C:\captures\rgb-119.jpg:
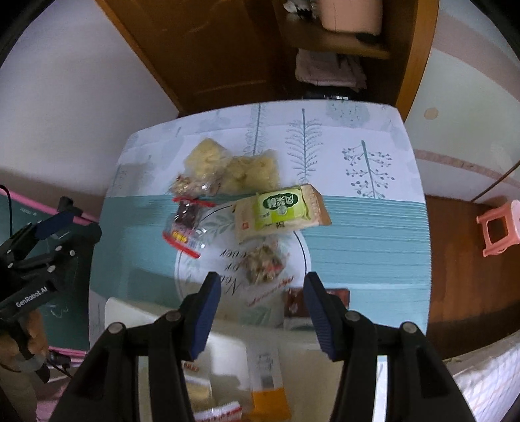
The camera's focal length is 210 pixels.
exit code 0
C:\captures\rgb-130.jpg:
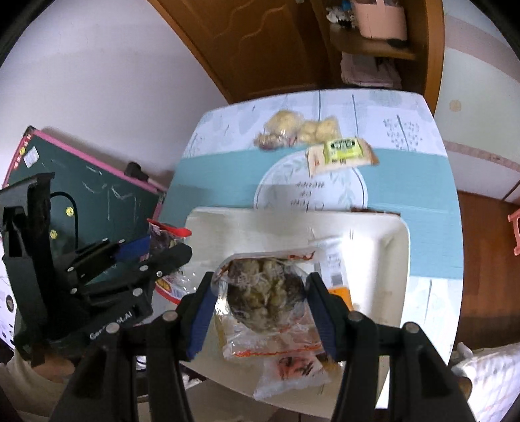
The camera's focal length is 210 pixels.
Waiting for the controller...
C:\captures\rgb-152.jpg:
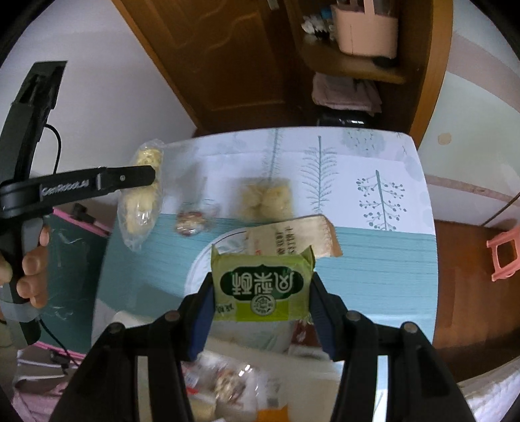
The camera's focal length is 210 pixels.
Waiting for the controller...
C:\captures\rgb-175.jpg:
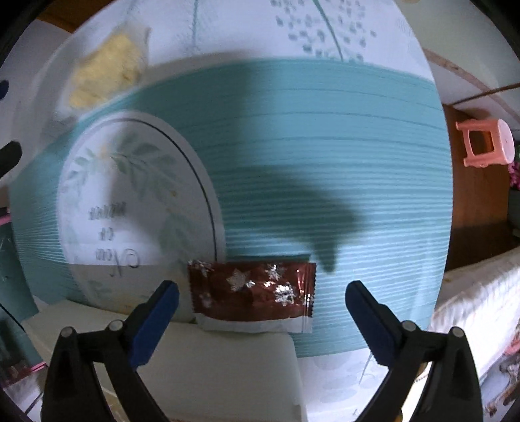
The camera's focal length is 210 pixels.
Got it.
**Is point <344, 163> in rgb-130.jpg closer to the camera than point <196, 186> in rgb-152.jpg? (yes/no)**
yes

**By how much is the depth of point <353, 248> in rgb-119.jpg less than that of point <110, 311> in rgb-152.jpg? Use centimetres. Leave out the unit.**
7.4

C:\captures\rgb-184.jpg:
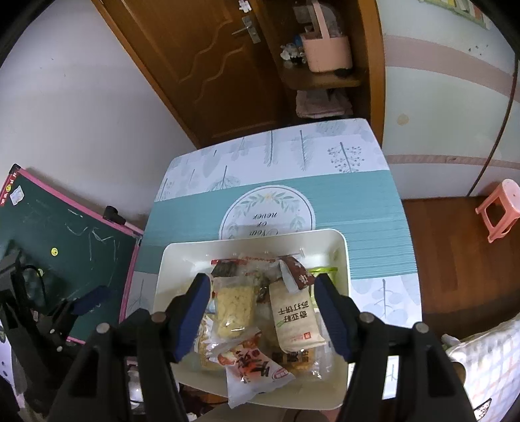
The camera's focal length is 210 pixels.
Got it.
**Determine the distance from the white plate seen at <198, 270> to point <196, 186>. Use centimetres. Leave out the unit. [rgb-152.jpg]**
16.7

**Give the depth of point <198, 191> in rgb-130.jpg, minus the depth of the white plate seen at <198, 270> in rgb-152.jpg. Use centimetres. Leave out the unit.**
15.9

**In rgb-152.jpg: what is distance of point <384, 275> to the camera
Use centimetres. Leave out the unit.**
22.9

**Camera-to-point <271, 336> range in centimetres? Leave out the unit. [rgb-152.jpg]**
23.5

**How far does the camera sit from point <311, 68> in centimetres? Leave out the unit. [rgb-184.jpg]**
64.8

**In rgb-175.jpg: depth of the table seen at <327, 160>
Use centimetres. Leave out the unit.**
11.5

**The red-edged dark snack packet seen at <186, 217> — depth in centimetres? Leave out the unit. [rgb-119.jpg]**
30.0

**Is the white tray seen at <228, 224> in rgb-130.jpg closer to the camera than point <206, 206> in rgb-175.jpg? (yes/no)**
no

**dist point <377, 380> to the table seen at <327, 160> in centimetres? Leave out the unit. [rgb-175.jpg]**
24.3

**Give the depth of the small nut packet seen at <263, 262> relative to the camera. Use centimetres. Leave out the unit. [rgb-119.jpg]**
23.6

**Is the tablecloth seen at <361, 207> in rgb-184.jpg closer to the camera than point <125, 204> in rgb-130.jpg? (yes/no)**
yes

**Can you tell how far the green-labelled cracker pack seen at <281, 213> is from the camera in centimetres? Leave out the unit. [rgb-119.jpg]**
25.5

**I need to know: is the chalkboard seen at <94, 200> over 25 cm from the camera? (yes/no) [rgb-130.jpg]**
yes

